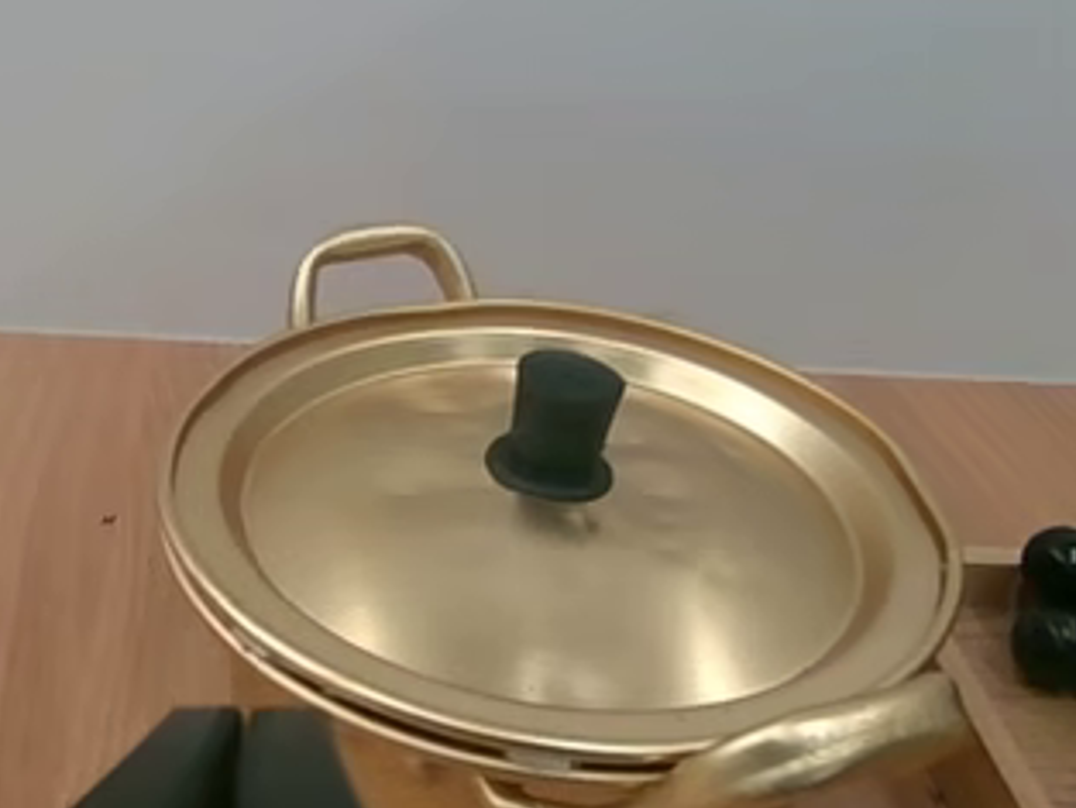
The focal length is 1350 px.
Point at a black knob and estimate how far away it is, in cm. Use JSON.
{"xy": [565, 428], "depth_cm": 27.7}
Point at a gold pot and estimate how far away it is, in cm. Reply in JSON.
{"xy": [558, 648], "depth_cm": 25.0}
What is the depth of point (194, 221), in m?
0.47
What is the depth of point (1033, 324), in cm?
50.7
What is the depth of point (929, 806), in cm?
32.0
